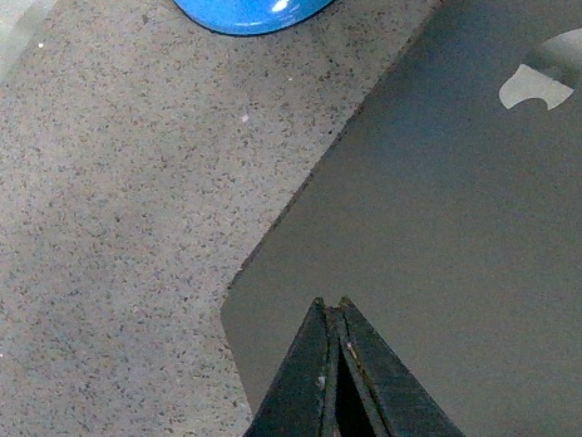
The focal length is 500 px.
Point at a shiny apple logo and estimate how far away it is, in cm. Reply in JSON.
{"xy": [553, 68], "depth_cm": 22.3}
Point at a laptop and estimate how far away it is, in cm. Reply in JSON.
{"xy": [493, 210], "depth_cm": 21.7}
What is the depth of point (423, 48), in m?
0.25
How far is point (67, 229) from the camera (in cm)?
30.7
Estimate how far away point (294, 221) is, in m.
0.25
